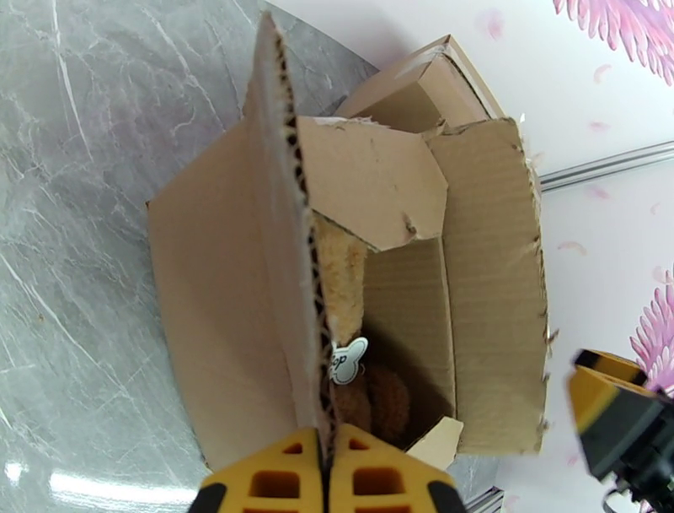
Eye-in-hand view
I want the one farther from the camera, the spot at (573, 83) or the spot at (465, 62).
spot at (573, 83)
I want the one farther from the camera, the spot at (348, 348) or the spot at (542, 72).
spot at (542, 72)
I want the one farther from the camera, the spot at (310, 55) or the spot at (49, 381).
spot at (310, 55)
